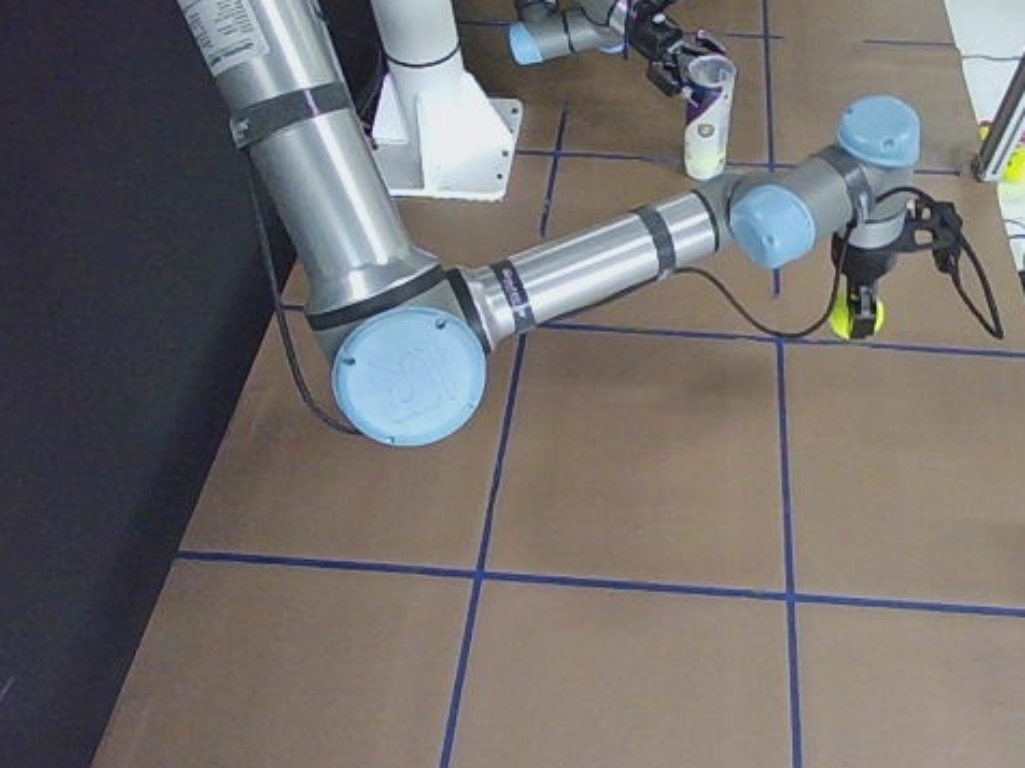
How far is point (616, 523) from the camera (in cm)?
106.1
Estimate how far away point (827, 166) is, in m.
0.761
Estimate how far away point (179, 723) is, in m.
0.923
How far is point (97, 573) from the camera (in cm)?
103.0
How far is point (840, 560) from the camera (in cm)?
103.5
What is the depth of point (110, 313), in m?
0.992
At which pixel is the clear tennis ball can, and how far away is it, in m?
(711, 84), 1.288 m
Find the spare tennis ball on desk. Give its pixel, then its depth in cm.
(1021, 166), 154.5 cm
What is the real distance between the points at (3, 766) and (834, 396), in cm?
111.8
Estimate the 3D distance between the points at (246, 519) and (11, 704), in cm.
30.4
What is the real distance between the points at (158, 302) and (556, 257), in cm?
64.5
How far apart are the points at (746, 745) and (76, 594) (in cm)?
83.9
